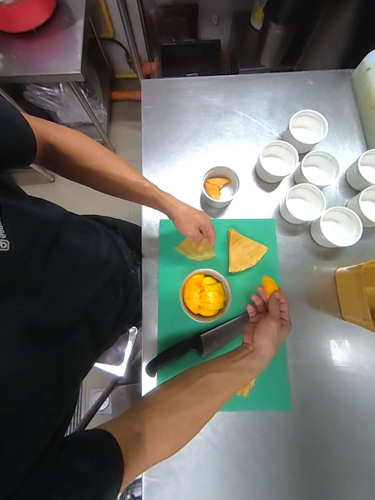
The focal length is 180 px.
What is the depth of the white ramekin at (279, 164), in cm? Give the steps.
Edge pixels: (256, 162), (298, 162)
Actual size ≈ 11.6 cm
Size in pixels = 298 − 256 = 42 px
Distance from the camera = focal length × actual size ÷ size in pixels = 180 × 11.6 ÷ 42 = 49.7 cm
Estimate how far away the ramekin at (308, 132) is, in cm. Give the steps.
Edge pixels: (321, 114), (293, 146)
Actual size ≈ 12.0 cm
Size in pixels = √((321 − 293)² + (146 − 114)²) = 43 px
Distance from the camera = focal length × actual size ÷ size in pixels = 180 × 12.0 ÷ 43 = 50.2 cm
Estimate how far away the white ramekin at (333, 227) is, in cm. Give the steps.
Edge pixels: (310, 227), (362, 227)
Actual size ≈ 13.6 cm
Size in pixels = 362 − 310 = 52 px
Distance from the camera = focal length × actual size ÷ size in pixels = 180 × 13.6 ÷ 52 = 47.1 cm
